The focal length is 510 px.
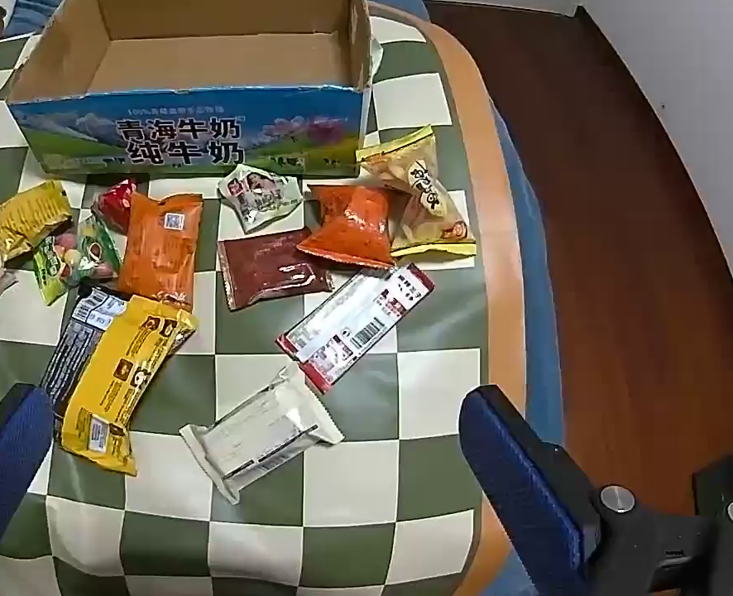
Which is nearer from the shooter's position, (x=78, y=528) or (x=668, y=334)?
(x=78, y=528)

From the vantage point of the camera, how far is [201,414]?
0.41 meters

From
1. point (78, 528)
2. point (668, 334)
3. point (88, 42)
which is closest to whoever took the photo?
point (78, 528)

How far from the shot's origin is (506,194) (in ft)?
1.56

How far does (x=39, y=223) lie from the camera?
399mm

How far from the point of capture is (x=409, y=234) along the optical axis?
45.0cm

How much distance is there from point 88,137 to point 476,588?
0.56m

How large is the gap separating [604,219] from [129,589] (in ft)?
5.27

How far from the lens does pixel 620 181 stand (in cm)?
162.9

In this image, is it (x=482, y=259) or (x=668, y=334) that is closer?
(x=482, y=259)

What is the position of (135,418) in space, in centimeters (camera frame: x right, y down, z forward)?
(-19.1, 10.7, 39.7)

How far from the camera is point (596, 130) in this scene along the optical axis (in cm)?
171.2

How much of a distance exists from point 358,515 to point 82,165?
1.335 feet

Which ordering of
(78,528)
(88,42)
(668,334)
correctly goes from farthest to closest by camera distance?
(668,334)
(88,42)
(78,528)

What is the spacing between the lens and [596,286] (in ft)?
4.70

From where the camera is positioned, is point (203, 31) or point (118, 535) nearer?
point (118, 535)

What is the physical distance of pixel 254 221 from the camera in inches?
17.57

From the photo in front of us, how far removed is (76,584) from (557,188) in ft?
5.24

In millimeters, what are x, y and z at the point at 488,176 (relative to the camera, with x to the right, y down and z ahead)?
(121, -112, 478)

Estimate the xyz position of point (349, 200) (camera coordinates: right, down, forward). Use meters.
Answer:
(-0.014, -0.084, 0.441)

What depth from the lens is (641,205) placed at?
1606mm

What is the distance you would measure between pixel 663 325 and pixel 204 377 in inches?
58.57

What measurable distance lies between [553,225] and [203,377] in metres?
1.32
